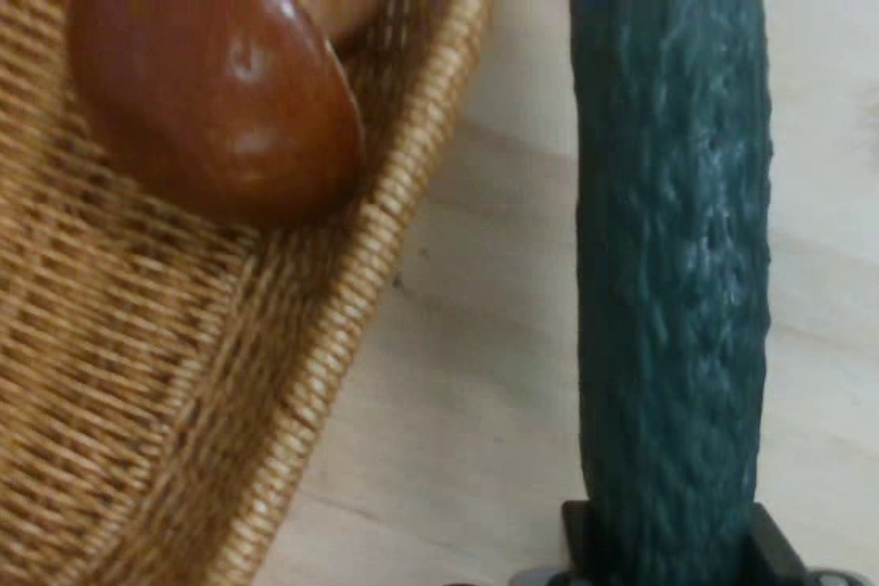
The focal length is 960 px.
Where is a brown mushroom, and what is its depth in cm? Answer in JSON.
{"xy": [217, 102], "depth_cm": 19.6}
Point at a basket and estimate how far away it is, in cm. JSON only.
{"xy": [175, 349], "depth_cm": 25.5}
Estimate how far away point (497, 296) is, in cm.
26.3
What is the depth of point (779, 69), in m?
0.264
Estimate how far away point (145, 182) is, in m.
0.218
